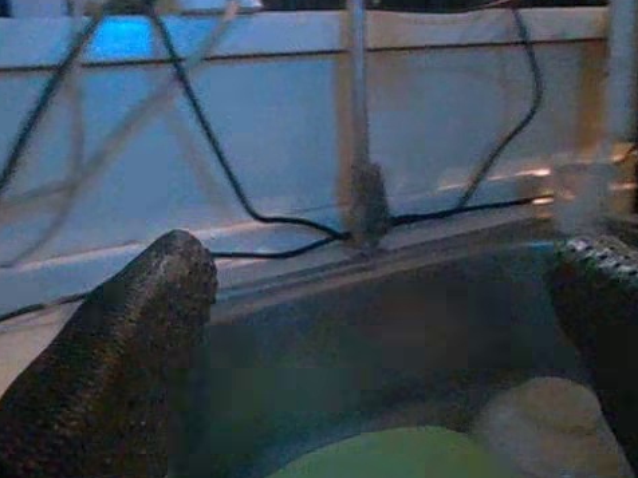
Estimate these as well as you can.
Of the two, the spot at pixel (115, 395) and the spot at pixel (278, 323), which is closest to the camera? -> The spot at pixel (115, 395), it seems.
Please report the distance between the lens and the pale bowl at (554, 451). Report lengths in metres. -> It's about 0.458 m away.
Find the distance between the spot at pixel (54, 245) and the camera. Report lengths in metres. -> The spot at pixel (54, 245) sits about 0.479 m away.
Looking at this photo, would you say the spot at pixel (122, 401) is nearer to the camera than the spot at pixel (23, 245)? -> Yes
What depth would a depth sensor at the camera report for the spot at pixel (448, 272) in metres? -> About 0.538 m.
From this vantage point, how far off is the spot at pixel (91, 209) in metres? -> About 0.481 m from the camera.
